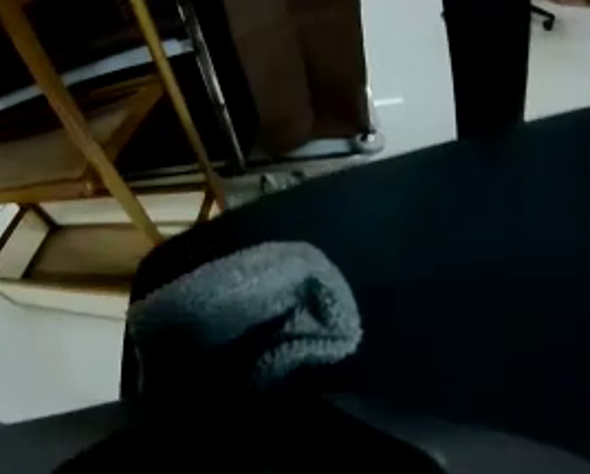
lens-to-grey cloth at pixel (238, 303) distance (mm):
98
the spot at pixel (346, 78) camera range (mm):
632
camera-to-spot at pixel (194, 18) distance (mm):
492
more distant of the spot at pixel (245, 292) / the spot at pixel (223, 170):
spot at pixel (223, 170)
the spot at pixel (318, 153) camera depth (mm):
776
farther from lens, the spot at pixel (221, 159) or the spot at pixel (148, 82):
spot at pixel (221, 159)
